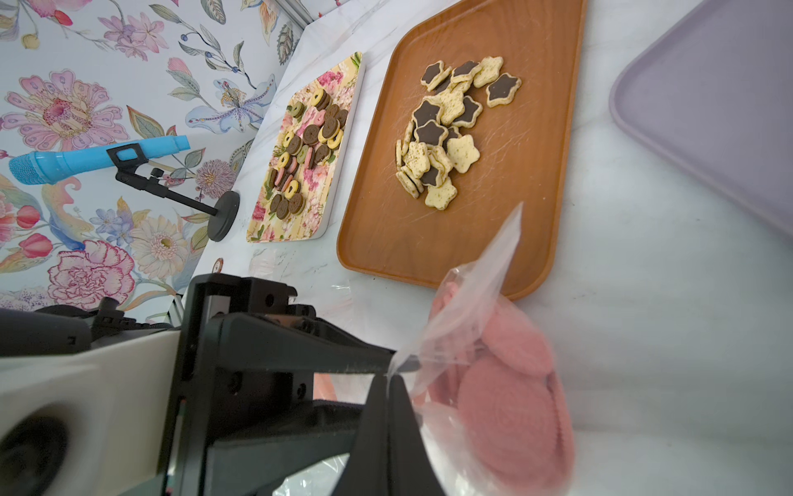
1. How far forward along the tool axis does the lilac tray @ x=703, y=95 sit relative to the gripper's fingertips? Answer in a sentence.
Projected onto the approach axis, the distance from the fingertips to the lilac tray @ x=703, y=95 comes to 4.7 in.
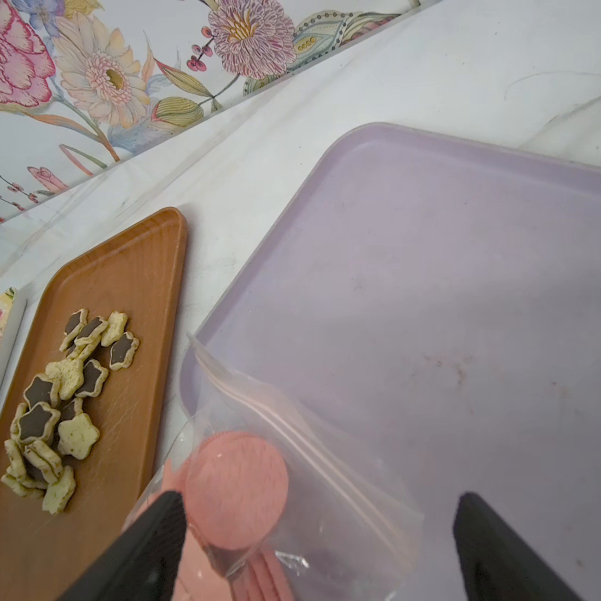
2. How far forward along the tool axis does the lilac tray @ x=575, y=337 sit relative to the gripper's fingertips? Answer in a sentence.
Projected onto the approach axis, the distance from the fingertips to the lilac tray @ x=575, y=337 comes to 2.7 in.
